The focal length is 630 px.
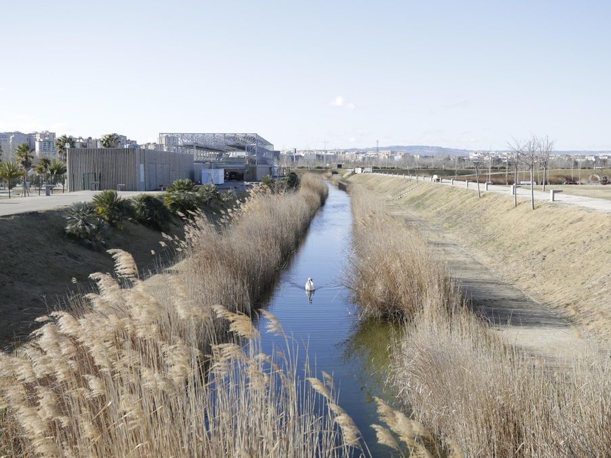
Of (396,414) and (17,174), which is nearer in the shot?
(396,414)

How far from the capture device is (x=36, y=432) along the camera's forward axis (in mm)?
4236

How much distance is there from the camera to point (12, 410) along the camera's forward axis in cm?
559

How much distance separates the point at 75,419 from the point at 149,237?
62.8ft

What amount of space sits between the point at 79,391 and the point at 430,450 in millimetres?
3737

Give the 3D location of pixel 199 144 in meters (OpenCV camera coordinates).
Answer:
(-12.77, -10.12, 76.12)

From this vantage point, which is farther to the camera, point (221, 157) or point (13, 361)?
point (221, 157)

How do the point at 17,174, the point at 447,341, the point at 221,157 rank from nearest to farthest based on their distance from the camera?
1. the point at 447,341
2. the point at 17,174
3. the point at 221,157

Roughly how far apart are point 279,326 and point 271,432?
36.3 inches

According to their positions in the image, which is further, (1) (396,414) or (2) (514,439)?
(2) (514,439)

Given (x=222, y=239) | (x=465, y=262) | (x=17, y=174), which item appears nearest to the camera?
(x=222, y=239)

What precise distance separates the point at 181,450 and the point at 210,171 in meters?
51.4

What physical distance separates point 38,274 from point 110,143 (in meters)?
44.3

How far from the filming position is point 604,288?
13.1 metres

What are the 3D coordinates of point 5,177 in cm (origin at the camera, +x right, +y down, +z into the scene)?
(-1757, -302, 3719)

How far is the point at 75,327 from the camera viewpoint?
5.52m

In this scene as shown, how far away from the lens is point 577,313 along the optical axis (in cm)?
1252

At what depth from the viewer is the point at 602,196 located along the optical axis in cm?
3088

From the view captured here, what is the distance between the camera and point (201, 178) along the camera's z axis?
5579 cm

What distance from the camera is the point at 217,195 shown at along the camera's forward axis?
3526 centimetres

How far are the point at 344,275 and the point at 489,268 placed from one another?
5.73 metres

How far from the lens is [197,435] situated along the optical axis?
197 inches

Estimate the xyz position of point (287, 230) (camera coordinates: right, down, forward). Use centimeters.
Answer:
(-66, 5, 2337)
